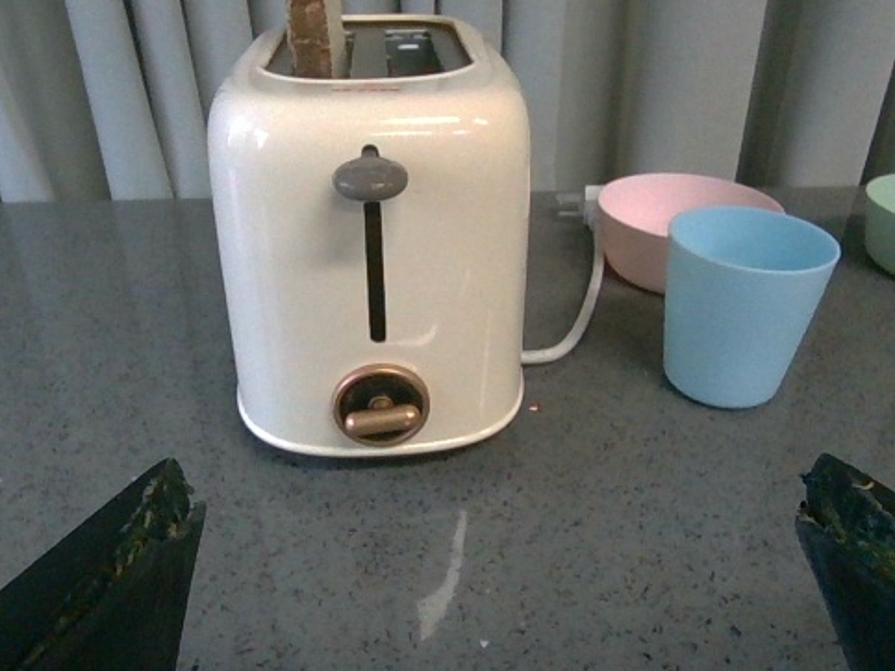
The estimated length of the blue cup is 10.0 centimetres.
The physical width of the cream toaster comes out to 11.6 centimetres.
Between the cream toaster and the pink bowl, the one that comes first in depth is the cream toaster.
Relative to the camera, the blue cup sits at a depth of 34.2 centimetres.
